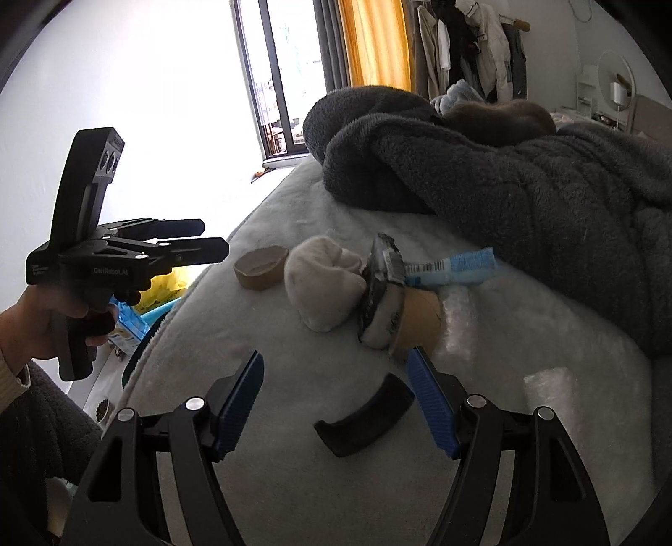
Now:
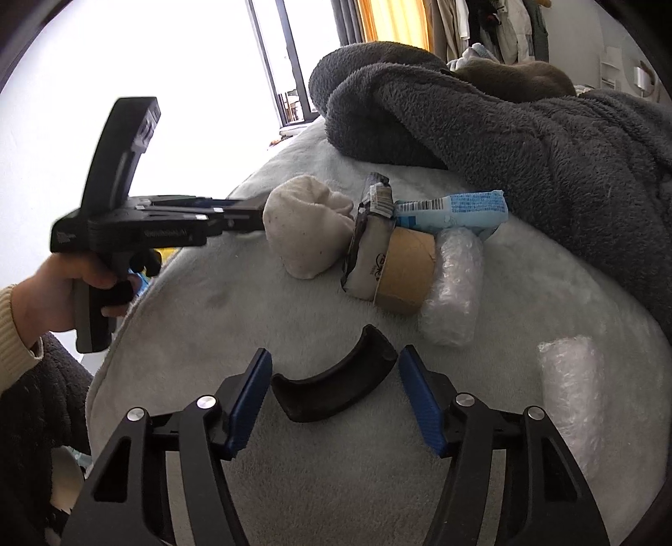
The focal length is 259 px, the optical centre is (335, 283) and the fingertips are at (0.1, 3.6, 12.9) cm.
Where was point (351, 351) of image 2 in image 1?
[374, 395]
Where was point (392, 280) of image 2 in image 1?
[407, 336]
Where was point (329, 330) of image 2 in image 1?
[352, 377]
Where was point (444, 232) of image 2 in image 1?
[444, 289]
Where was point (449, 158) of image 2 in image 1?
[441, 210]
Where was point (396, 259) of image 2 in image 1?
[411, 319]
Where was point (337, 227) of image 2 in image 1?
[353, 288]
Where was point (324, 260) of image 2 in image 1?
[341, 315]
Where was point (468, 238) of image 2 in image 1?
[465, 294]
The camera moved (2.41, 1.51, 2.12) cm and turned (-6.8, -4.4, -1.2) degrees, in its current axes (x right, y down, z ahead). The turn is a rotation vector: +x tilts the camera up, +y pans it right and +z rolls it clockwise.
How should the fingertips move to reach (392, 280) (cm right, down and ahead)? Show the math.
Same point in image 1: (407, 336)
Lens distortion: too large to triangulate
Estimated depth ≈ 11.2 cm
Right of the camera = (x − centre x) × depth ÷ focal length = (392 − 335) × 11.2 ÷ 259 = 2.5 cm
Down from the camera = (y − centre y) × depth ÷ focal length = (280 − 283) × 11.2 ÷ 259 = -0.1 cm
Offset = (right, down, depth) − fingertips = (2.5, -0.1, 11.2) − (0.1, 3.6, 12.9) = (2.4, -3.7, -1.7) cm
Between the fingers? no
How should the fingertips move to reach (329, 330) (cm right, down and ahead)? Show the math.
Same point in image 1: (352, 377)
Lens distortion: small
Corrected for the turn = (352, 377) rotated by (6.8, 4.4, 1.2) degrees = (370, 345)
Shift in x = 370 − 329 = 41 px
Pixels from centre = 370 − 335 = 35 px
Depth = (focal length × move right − pixels from centre × move ahead) ÷ shift = (259 × 2.41 − 35 × 2.12) ÷ 41 = (624.19 − 74.2) ÷ 41 = 549.99 ÷ 41 = 13.4 cm
Right of the camera = (x − centre x) × depth ÷ focal length = (329 − 335) × 13.4 ÷ 259 = -0.3 cm
Down from the camera = (y − centre y) × depth ÷ focal length = (330 − 283) × 13.4 ÷ 259 = 2.4 cm
Offset = (right, down, depth) − fingertips = (-0.3, 2.4, 13.4) − (0.1, 3.6, 12.9) = (-0.4, -1.2, 0.5) cm
Between the fingers? maybe
